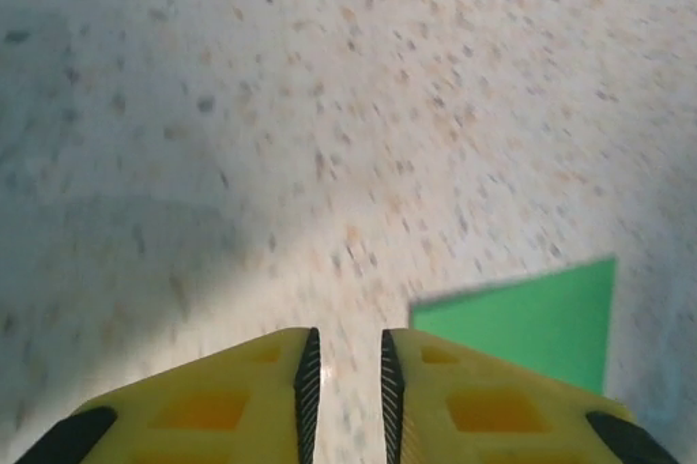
Input: Current distance from fingertips to the paper @ (534, 316)?
a: 3.1 cm
b: 1.8 cm
c: 9.4 cm
d: 5.4 cm
Output: c
